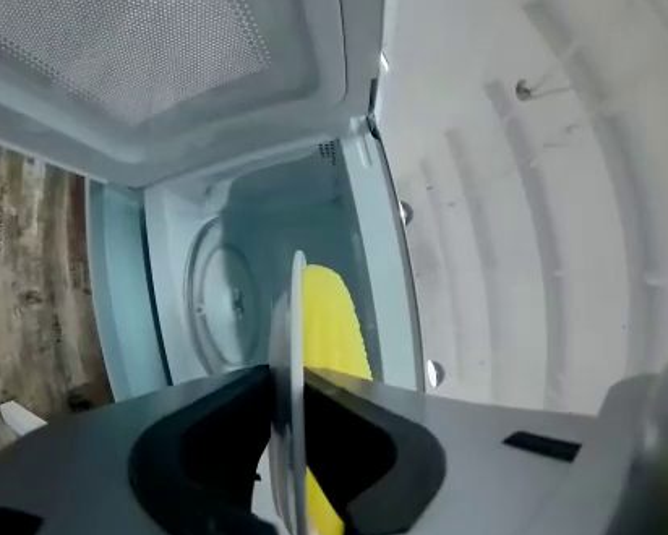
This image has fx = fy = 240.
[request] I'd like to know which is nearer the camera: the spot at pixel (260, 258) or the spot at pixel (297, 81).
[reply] spot at pixel (297, 81)
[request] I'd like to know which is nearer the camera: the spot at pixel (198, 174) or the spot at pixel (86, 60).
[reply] spot at pixel (86, 60)
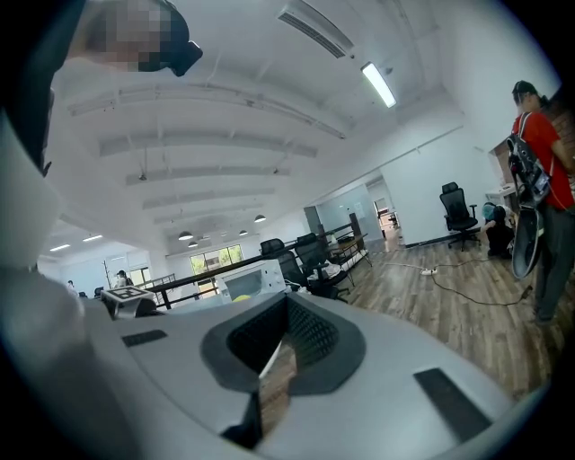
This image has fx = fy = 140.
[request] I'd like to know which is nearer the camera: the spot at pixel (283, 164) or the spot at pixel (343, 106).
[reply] spot at pixel (343, 106)
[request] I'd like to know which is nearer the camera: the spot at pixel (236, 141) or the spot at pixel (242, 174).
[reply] spot at pixel (236, 141)
